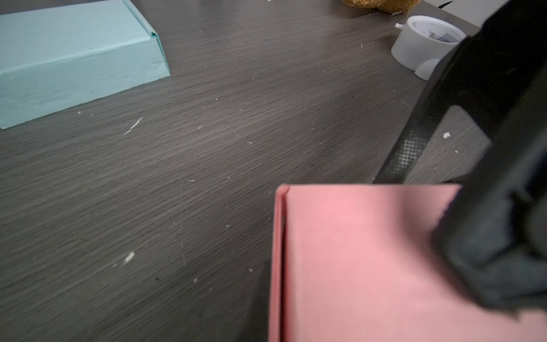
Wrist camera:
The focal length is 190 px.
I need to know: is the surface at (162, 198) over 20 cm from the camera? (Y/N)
N.
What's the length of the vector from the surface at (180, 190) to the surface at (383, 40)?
~38.8 cm
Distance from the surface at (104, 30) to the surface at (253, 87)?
Estimated: 15.5 cm.
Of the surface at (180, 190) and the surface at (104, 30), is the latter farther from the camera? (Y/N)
Y.
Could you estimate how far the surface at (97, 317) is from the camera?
Roughly 11.0 cm from the viewpoint.
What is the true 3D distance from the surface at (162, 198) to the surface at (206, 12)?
My estimate is 32.2 cm.
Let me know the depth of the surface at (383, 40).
Roughly 33.6 cm from the viewpoint.
